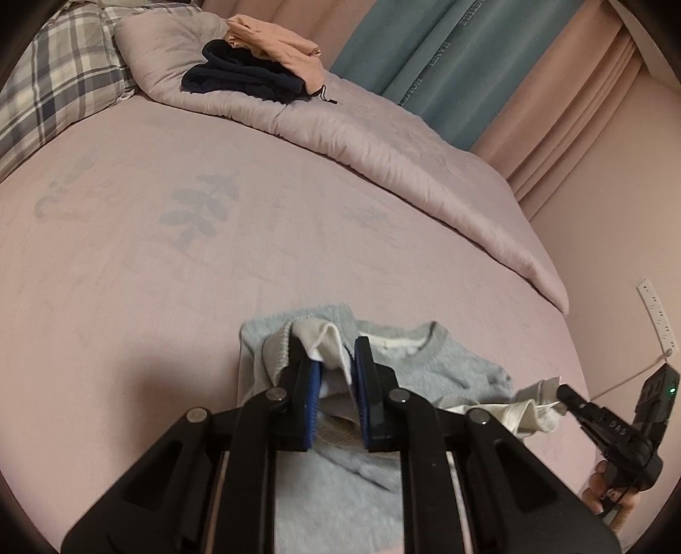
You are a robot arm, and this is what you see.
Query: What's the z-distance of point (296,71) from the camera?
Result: about 41.3 centimetres
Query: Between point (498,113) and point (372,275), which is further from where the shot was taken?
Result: point (498,113)
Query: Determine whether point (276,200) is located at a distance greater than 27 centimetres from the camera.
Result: yes
